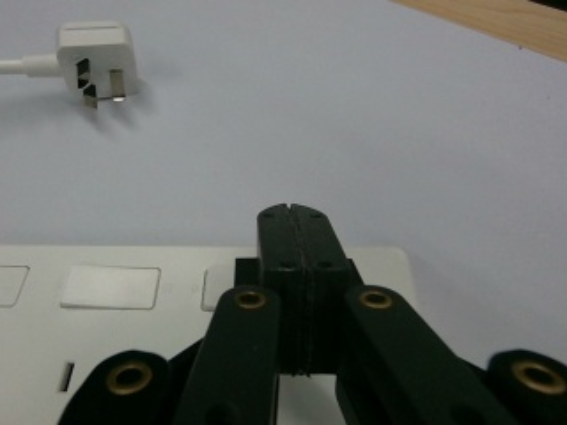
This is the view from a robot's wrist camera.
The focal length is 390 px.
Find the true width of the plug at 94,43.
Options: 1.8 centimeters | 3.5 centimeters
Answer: 3.5 centimeters
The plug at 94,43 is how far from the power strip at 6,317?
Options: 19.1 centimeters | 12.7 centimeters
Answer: 12.7 centimeters
